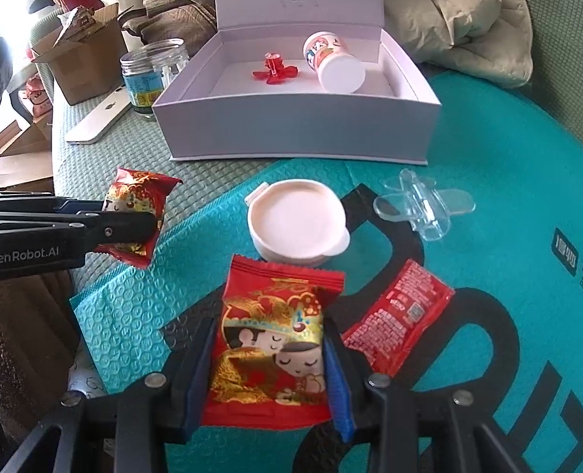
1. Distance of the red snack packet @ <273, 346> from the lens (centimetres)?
Around 9.9 cm.
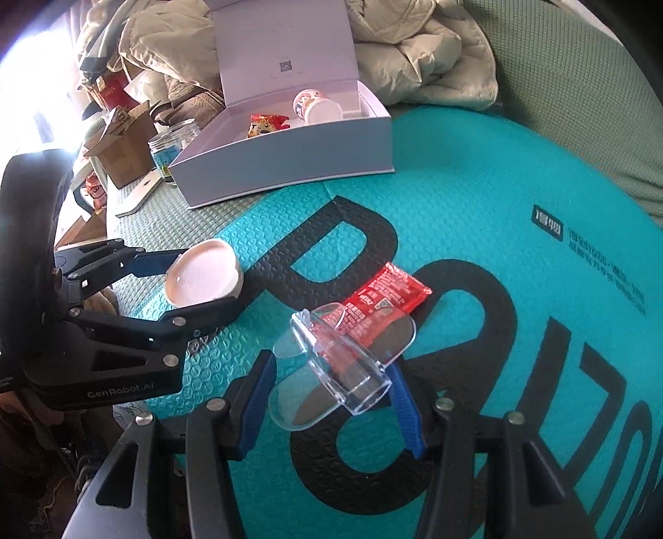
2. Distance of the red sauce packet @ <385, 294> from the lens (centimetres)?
Around 14.9 cm.
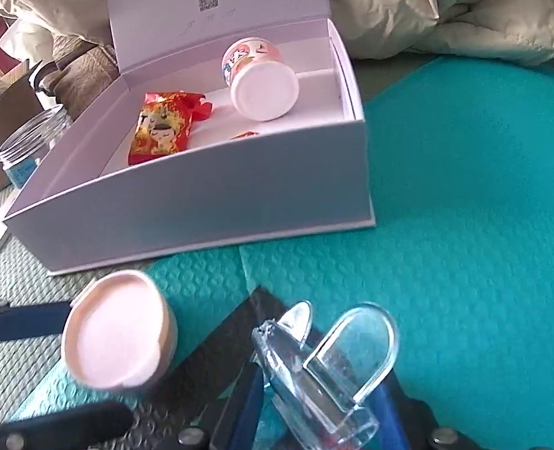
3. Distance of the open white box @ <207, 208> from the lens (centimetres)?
Around 15.9 cm.
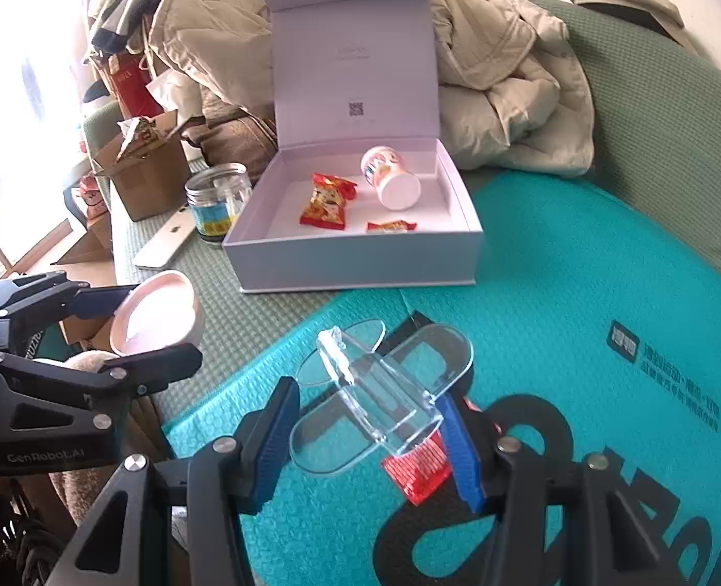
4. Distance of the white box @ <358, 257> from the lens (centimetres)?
Around 25.9 cm.
